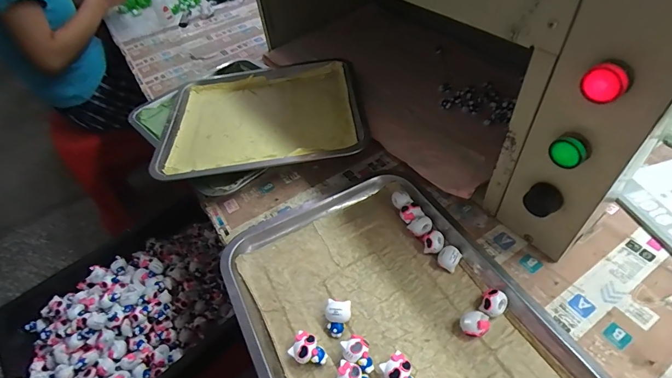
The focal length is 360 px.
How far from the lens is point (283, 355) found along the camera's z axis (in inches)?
13.67

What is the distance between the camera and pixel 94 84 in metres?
1.066

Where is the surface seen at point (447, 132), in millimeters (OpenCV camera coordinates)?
(163, -82, 524)

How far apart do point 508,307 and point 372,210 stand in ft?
0.603

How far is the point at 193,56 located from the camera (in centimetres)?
85.0

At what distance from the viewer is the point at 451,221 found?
43.4 centimetres

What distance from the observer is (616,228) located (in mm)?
413

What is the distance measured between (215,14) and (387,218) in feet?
2.779

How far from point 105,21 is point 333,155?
89.1cm

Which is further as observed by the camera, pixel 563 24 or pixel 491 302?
pixel 491 302

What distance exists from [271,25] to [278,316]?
2.026ft

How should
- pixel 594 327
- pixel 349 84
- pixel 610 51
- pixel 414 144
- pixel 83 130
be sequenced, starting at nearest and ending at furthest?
pixel 610 51, pixel 594 327, pixel 414 144, pixel 349 84, pixel 83 130

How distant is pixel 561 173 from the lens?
0.336 m

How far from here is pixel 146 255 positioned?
2.201ft

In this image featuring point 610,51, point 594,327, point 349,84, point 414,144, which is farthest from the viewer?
point 349,84

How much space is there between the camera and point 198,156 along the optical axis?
0.547 metres

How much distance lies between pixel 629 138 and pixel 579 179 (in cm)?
6.2

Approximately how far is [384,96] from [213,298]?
0.443m

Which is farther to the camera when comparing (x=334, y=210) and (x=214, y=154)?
(x=214, y=154)

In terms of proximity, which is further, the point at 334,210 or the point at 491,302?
the point at 334,210

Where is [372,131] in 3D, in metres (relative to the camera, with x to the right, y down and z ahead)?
(0.052, -0.083, 0.519)

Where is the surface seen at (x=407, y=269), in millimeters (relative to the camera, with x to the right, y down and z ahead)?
(79, 90, 401)

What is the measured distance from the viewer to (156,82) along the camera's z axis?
0.770m
